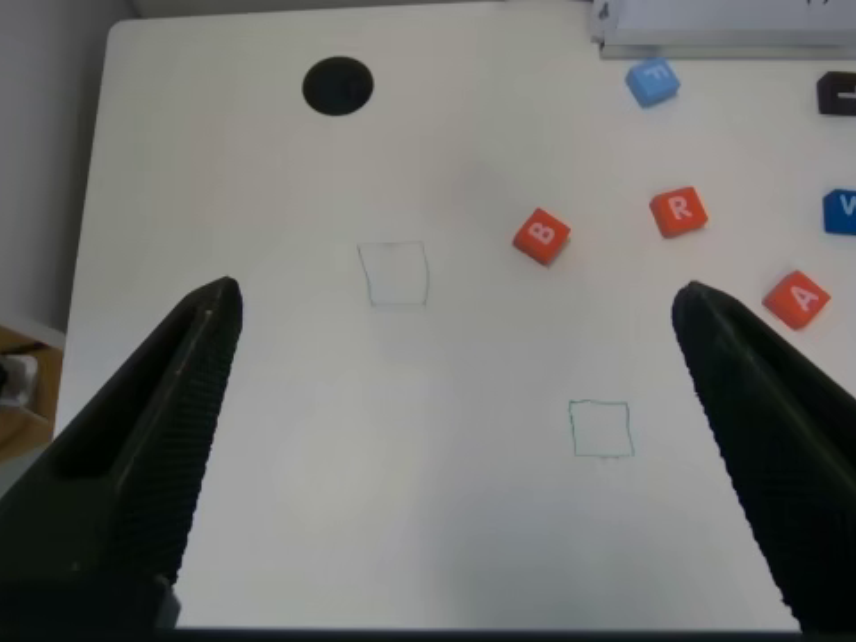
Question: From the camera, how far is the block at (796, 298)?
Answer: 39.8 cm from the camera.

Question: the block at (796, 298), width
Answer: Something like 3.3 cm.

